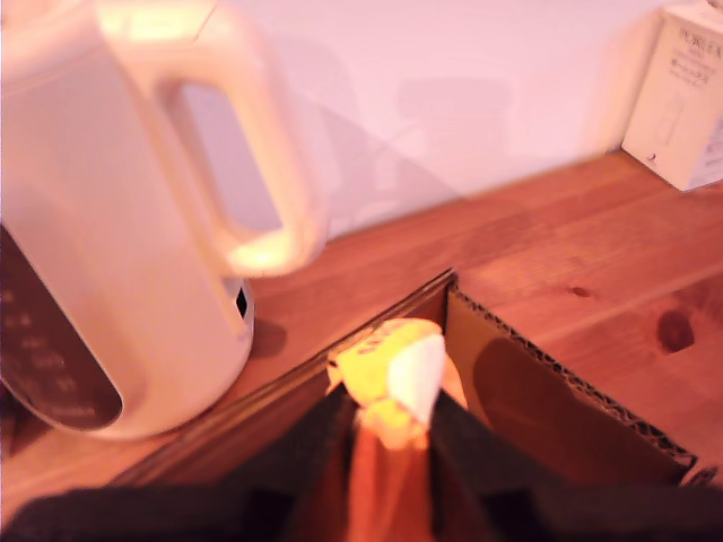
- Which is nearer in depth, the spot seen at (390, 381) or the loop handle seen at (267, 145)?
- The spot seen at (390, 381).
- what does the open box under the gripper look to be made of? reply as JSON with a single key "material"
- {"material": "corrugated cardboard"}
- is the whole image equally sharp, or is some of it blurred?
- It's uneven, with the gripper at the bottom edge clearly blurred.
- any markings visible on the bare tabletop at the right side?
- Yes, there's wood grain with a couple of dark knots.
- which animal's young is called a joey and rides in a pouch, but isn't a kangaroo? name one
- Koala
